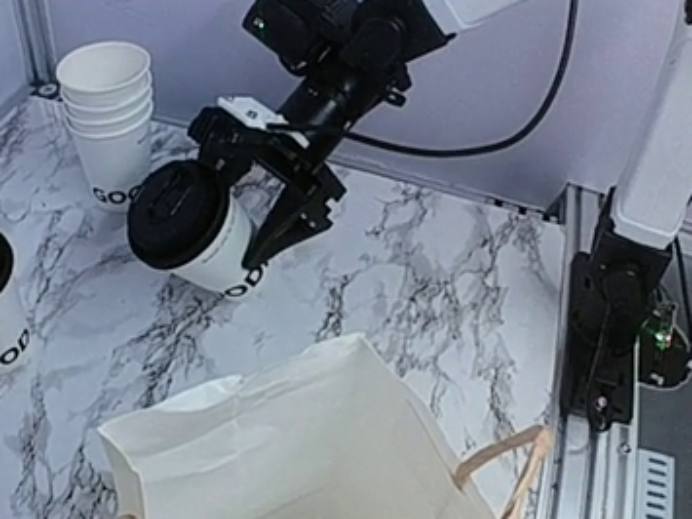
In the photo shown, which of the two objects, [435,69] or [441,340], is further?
[435,69]

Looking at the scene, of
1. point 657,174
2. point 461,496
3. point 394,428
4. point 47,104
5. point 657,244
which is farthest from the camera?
point 47,104

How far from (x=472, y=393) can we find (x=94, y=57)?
46.8 cm

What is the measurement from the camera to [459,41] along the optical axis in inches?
26.81

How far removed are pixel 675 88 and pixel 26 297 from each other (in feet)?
1.892

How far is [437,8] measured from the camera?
438 mm

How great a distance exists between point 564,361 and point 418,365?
0.469ft

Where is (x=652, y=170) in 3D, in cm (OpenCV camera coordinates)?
(22.6, -6.6, 44.8)

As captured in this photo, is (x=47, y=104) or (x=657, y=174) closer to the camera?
(x=657, y=174)

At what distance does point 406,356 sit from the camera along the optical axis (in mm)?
575

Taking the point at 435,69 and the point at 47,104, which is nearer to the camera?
the point at 435,69

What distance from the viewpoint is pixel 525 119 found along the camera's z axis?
2.379 ft

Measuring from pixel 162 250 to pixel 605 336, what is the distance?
389 mm

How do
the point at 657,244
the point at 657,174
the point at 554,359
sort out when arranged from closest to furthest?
the point at 657,174 < the point at 657,244 < the point at 554,359

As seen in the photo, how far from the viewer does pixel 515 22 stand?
2.125ft

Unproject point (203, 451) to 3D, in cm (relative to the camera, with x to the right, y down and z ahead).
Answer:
(-5.9, 8.0, 26.1)

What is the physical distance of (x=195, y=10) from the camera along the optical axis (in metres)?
0.735

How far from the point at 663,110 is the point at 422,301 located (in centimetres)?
29.2

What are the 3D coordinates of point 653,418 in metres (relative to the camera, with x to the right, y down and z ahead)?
(0.286, 0.146, 0.554)

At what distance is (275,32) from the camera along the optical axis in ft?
1.669

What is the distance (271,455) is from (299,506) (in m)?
0.093

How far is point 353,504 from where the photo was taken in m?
0.343

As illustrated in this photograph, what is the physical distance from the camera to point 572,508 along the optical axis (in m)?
0.490
